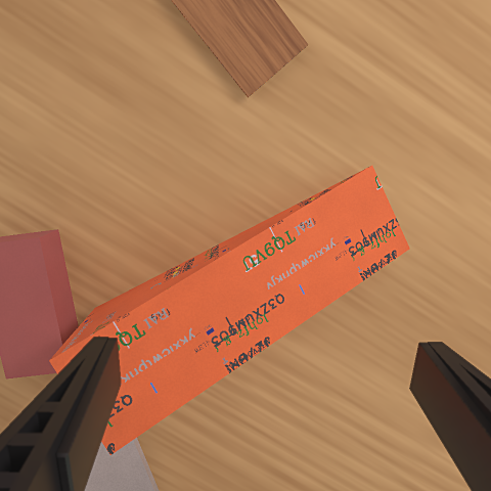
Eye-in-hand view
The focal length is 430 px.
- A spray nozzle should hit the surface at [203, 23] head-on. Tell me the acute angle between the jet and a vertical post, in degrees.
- 0 deg
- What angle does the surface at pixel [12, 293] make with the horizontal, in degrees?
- 0 deg
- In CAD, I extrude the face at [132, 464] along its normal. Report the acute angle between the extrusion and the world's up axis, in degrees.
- 0 deg
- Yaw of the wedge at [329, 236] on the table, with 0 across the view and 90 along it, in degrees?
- 27 deg
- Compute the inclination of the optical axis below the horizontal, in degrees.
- 78 deg
